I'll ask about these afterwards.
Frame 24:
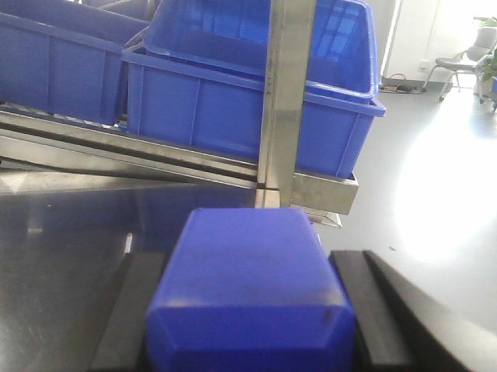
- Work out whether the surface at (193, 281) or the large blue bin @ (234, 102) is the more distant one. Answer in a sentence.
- Comparing how far the surface at (193, 281) and the large blue bin @ (234, 102) are from the camera, the farther is the large blue bin @ (234, 102).
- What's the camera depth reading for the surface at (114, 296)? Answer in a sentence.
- The z-distance from the camera to the surface at (114, 296) is 9.1 centimetres.
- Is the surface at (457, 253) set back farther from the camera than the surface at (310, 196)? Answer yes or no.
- yes
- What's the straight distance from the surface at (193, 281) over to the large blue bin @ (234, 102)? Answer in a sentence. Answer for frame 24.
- The surface at (193, 281) and the large blue bin @ (234, 102) are 64.8 centimetres apart.
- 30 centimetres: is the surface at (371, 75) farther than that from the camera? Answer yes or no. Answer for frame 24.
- yes
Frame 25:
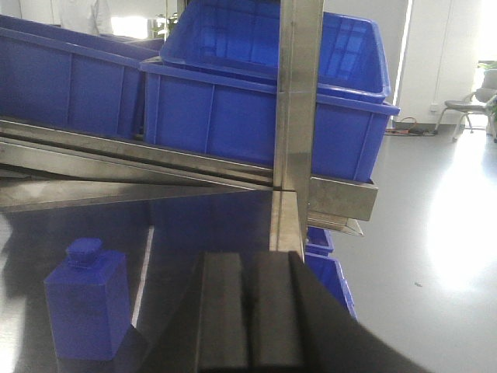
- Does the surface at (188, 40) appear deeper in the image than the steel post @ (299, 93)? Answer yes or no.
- yes
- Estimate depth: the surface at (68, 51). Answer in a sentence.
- The distance from the camera to the surface at (68, 51) is 74.7 centimetres.
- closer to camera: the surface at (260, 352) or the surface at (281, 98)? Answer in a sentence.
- For the surface at (260, 352) versus the surface at (281, 98), closer to the camera is the surface at (260, 352).
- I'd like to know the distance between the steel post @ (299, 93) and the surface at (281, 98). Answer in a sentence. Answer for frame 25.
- Going straight from the steel post @ (299, 93) to the surface at (281, 98) covers 3.1 centimetres.
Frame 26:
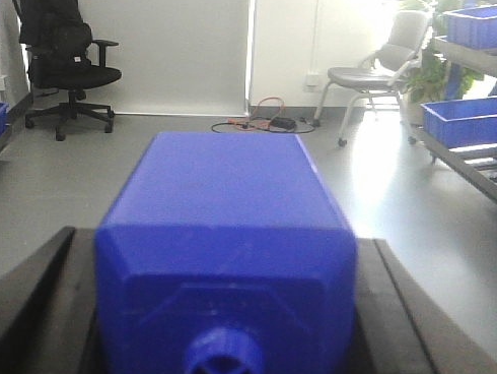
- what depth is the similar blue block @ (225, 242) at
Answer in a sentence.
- From the look of it, the similar blue block @ (225, 242) is 7.8 centimetres from the camera.
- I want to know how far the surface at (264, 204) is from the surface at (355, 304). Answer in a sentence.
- The estimated distance from the surface at (355, 304) to the surface at (264, 204) is 2.2 centimetres.
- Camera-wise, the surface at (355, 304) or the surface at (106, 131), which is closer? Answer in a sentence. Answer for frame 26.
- In the comparison between the surface at (355, 304) and the surface at (106, 131), the closer to the camera is the surface at (355, 304).
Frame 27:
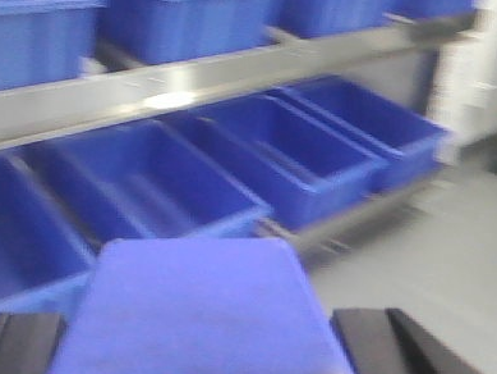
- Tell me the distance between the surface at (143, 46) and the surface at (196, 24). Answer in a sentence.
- Measured point to point, the surface at (143, 46) and the surface at (196, 24) are 10.7 centimetres apart.
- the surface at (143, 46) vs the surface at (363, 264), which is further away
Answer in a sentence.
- In this photo, of the surface at (143, 46) and the surface at (363, 264), the more distant one is the surface at (363, 264).
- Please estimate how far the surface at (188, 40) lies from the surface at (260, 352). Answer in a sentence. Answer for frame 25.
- The estimated distance from the surface at (260, 352) to the surface at (188, 40) is 85.2 centimetres.
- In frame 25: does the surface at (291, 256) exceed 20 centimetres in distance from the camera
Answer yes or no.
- no
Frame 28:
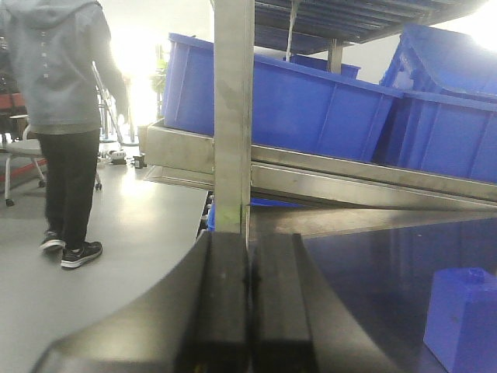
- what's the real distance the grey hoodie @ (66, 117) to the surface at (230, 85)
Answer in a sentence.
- In the real scene, the grey hoodie @ (66, 117) and the surface at (230, 85) are separated by 125.0 centimetres, point to point.
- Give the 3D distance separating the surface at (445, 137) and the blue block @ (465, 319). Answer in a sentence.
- The distance from the surface at (445, 137) to the blue block @ (465, 319) is 54.7 centimetres.
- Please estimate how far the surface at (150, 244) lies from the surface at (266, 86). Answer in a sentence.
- The surface at (266, 86) lies at a distance from the surface at (150, 244) of about 147.3 centimetres.
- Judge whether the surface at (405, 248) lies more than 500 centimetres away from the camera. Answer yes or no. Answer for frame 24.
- no
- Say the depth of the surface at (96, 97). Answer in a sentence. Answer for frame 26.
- Along the camera's viewing axis, the surface at (96, 97) is 343.3 centimetres out.
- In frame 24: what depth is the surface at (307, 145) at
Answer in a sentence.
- The distance between the lens and the surface at (307, 145) is 74.6 centimetres.
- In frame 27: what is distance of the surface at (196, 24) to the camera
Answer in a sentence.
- The range from the camera to the surface at (196, 24) is 116.7 centimetres.
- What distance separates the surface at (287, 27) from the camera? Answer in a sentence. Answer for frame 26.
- The surface at (287, 27) appears at a camera distance of 330.7 centimetres.
